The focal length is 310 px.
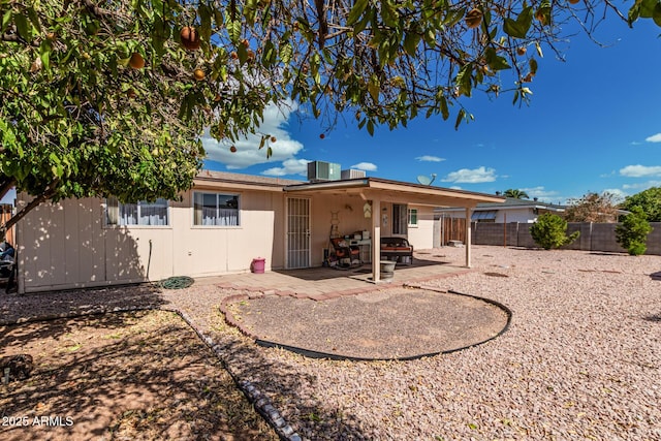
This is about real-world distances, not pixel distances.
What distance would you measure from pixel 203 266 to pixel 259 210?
214cm

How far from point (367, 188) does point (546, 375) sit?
4653 mm

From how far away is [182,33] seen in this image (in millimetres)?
1292

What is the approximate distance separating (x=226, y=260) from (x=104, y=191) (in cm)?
400

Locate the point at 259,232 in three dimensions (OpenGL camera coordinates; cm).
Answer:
(-204, -36, -891)

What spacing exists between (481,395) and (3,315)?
266 inches

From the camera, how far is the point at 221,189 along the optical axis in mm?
8070

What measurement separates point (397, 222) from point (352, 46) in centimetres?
1151

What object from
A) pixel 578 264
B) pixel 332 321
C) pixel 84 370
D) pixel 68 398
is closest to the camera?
pixel 68 398

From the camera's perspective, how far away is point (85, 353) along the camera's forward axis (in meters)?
3.58

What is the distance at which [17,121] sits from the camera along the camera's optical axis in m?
2.51

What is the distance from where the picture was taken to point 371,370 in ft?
10.2

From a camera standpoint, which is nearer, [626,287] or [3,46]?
[3,46]

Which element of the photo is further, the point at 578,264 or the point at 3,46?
the point at 578,264

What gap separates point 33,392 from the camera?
2.78 metres

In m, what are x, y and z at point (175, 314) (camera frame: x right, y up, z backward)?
(-2.56, -1.55, -5.10)

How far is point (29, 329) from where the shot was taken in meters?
4.33

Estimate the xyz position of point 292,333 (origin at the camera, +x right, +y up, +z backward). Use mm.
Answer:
(-520, -1552, -4270)

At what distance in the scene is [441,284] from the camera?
7477mm

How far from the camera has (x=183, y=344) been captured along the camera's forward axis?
385cm

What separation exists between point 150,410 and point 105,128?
2944 mm

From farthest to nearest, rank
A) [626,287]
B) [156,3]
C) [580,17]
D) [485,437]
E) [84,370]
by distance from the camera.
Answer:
[626,287], [84,370], [485,437], [580,17], [156,3]

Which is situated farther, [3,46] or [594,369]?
[594,369]
